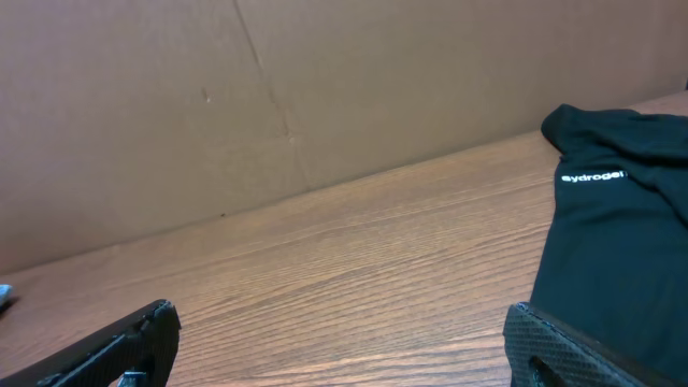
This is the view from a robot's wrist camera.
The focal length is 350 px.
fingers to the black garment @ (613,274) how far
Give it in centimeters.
It measures 30 cm.
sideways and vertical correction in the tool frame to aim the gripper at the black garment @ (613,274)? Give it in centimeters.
It's 23 cm to the right and 11 cm down.
